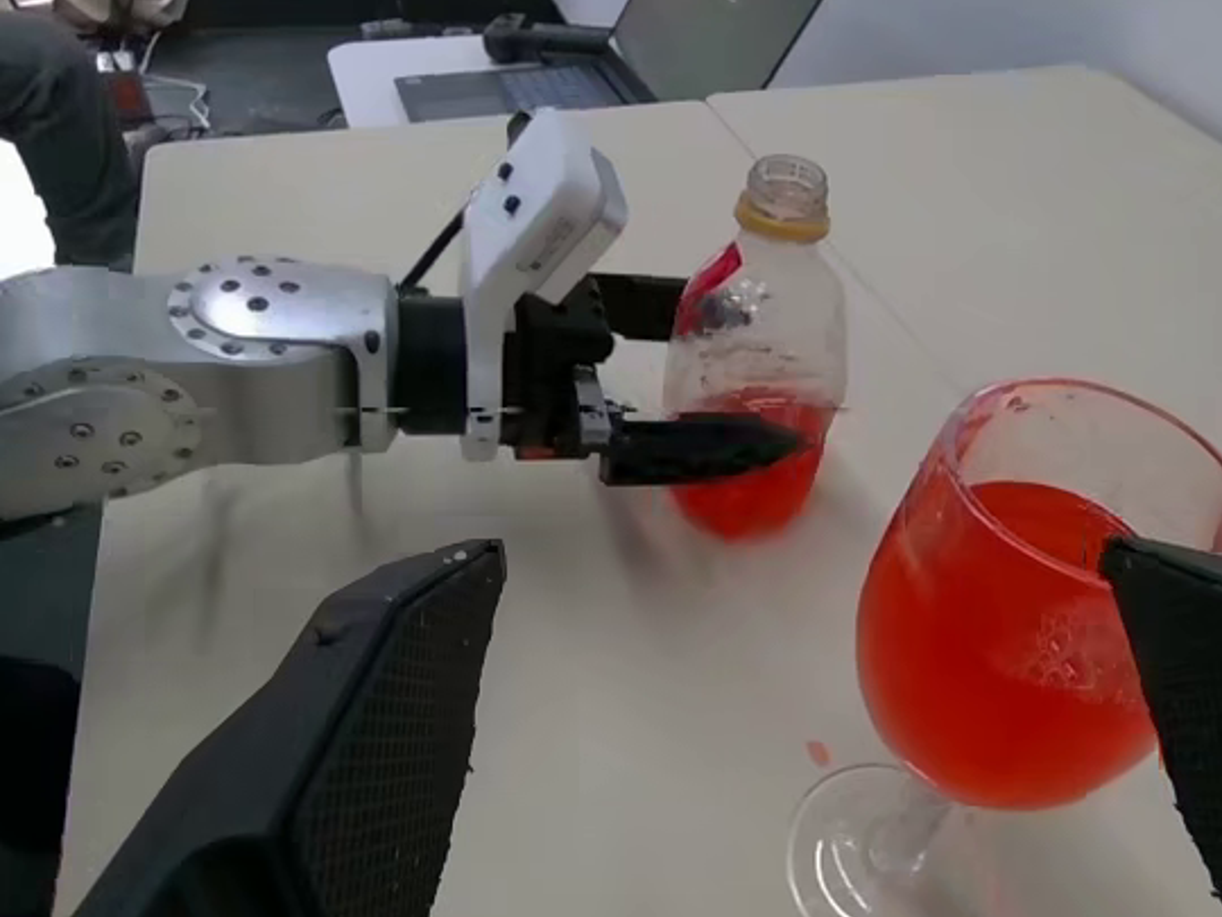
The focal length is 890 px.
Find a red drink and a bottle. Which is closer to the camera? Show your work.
Red drink: pixel (752, 503), depth ≈ 35.1 cm
Bottle: pixel (756, 345), depth ≈ 30.5 cm
Comparison: 30.5 < 35.1
Answer: bottle
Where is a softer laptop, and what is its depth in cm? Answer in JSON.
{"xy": [716, 14], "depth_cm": 93.3}
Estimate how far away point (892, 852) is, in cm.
28.2
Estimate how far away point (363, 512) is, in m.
0.359
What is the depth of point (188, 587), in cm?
32.7
